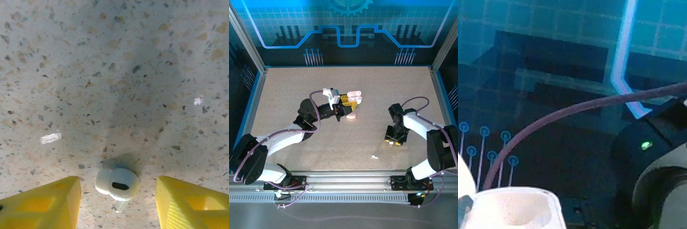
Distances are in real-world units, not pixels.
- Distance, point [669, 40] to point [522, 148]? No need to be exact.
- That's roughly 274 millimeters.
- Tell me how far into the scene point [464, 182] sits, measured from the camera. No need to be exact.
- Somewhere near 92 millimeters.
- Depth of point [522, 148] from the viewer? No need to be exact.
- 716 millimeters or so.
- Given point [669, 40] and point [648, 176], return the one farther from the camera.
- The farther one is point [669, 40].
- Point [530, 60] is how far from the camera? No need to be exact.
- I'd say 680 millimeters.
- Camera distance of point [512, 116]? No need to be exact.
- Somewhere near 706 millimeters.
